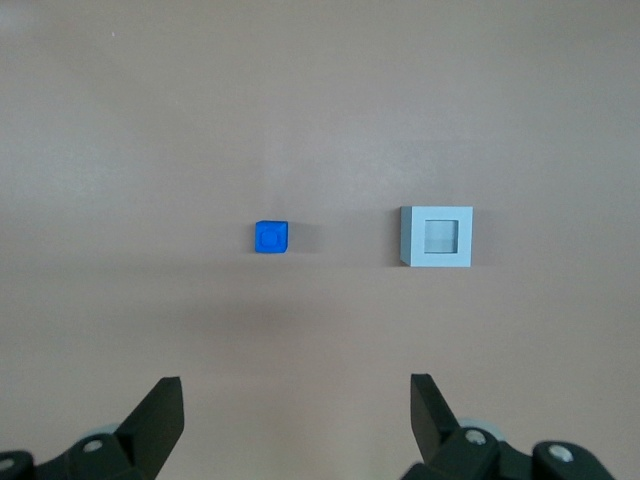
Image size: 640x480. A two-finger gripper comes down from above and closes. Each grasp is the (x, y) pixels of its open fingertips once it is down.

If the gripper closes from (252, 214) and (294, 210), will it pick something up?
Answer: No

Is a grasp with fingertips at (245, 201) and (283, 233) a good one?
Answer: No

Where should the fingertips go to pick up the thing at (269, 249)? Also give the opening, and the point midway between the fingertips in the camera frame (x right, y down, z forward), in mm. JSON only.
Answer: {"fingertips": [[252, 236], [294, 236]], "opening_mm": 66, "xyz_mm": [-80, -7, 605]}

